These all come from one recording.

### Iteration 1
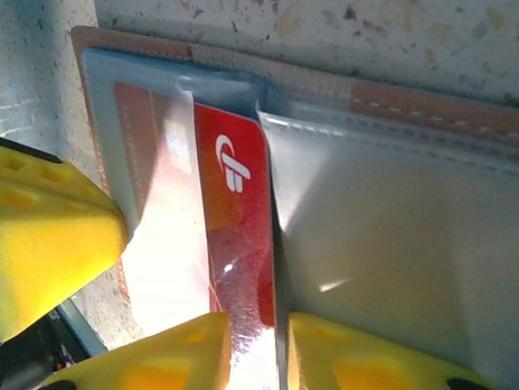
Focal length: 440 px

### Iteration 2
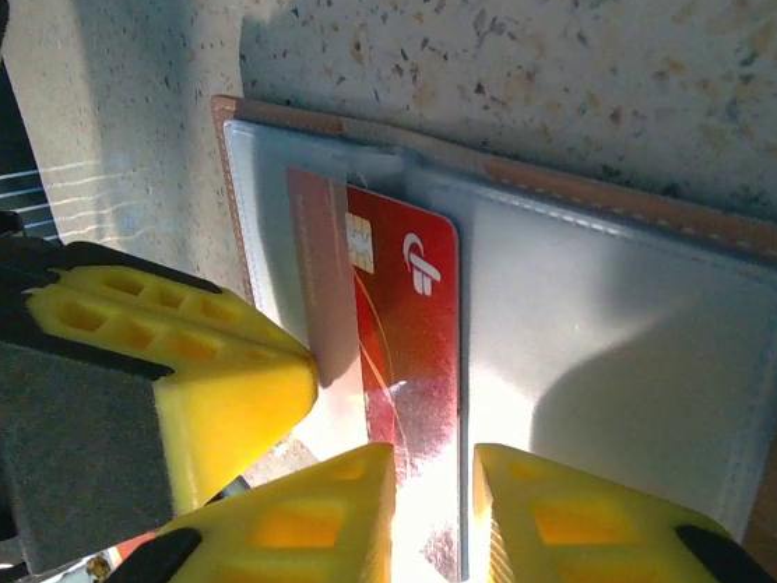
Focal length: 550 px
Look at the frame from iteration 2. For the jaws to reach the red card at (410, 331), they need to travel 0.2 in left, 0.6 in up and 0.8 in forward.
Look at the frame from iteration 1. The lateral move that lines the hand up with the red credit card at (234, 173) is 0.2 in left.
